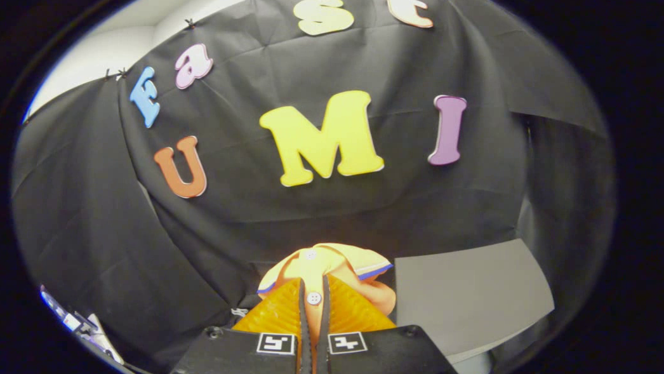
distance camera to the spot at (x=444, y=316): 25 centimeters
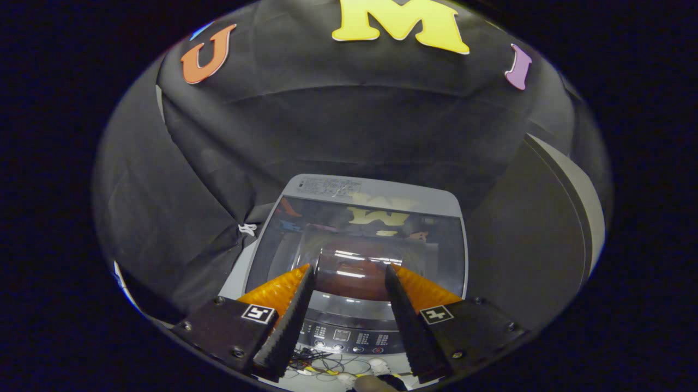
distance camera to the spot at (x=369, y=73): 35 centimeters
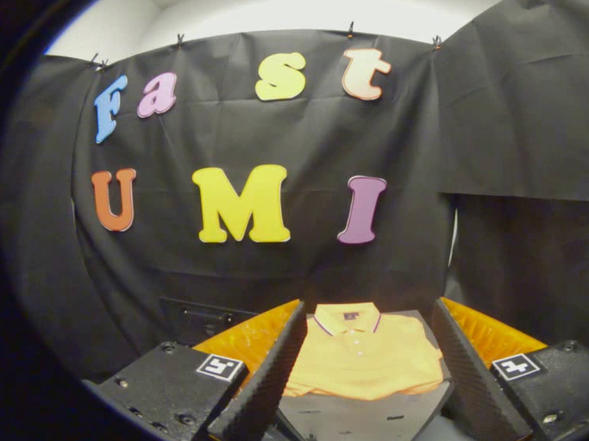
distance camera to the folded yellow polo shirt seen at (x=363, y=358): 41 centimeters
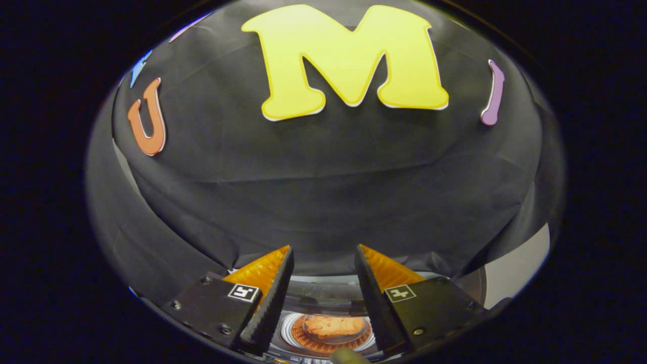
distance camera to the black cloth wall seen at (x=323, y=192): 43 centimeters
